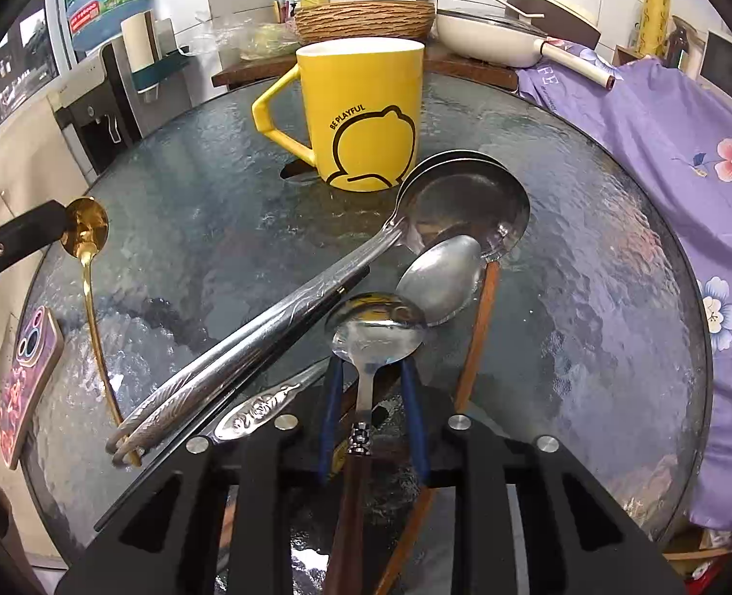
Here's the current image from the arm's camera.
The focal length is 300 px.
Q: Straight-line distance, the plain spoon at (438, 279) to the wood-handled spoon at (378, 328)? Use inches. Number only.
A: 1.4
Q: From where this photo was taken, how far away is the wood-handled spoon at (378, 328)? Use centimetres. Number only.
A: 12.7
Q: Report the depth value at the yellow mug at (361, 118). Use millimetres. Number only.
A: 160
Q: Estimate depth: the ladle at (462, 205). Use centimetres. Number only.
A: 13.7
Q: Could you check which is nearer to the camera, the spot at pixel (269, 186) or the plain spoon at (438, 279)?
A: plain spoon at (438, 279)
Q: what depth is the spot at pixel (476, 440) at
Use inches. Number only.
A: 2.8
